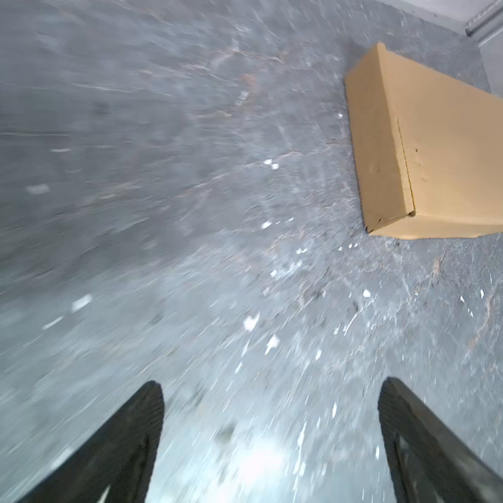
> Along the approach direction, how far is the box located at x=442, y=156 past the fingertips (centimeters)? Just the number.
22.8
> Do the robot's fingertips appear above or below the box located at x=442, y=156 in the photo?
below
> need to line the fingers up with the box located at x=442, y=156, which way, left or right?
right
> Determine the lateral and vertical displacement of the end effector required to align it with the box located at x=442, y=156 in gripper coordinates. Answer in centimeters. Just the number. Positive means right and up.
17.7, 2.9
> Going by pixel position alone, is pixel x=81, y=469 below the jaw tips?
yes
